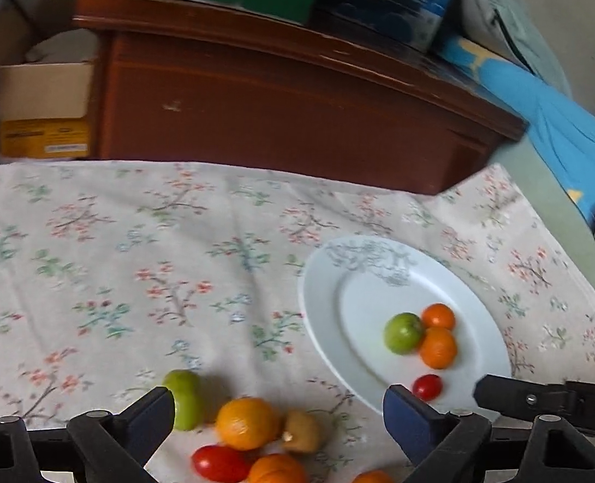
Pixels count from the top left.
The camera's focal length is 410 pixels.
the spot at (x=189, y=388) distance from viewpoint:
20.1 cm.
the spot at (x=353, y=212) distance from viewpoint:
43.4 cm.
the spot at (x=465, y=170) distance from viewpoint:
48.1 cm.
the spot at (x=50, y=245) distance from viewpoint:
26.5 cm.
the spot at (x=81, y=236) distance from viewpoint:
28.2 cm.
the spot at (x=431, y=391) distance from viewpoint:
26.1 cm.
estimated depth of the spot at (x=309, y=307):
28.8 cm.
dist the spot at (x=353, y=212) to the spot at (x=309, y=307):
17.4 cm.
